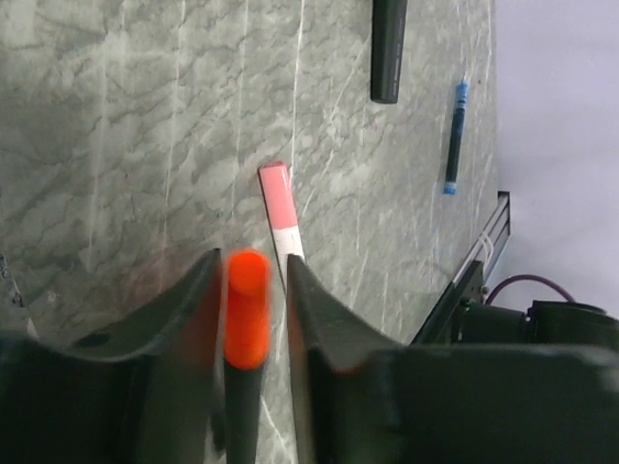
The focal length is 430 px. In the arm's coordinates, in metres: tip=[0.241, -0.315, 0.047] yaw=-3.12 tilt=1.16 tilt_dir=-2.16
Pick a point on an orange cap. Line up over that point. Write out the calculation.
Orange cap: at (245, 349)
Spot straight below the gripper: (255, 262)
Offset right in the image ≈ -0.005 m
Offset up in the image ≈ -0.029 m
Image right, in the arm's axes = (cos(yaw), sin(yaw)) = (cos(-3.12), sin(-3.12)) = (-1.000, -0.022)
Image up, in the arm's axes = (-sin(yaw), cos(yaw)) = (0.022, -1.000)
Move = offset right × image right + offset up × image up = -0.005 × (-1.000, -0.022) + (-0.029) × (0.022, -1.000) = (0.004, 0.029) m
Target = tip + move = (0.241, -0.315) + (0.004, 0.029) = (0.245, -0.286) m
Distance to move = √(0.004² + 0.029²) = 0.029 m
Lined up to begin with (within 0.02 m)? 0.029 ≥ 0.02, so no
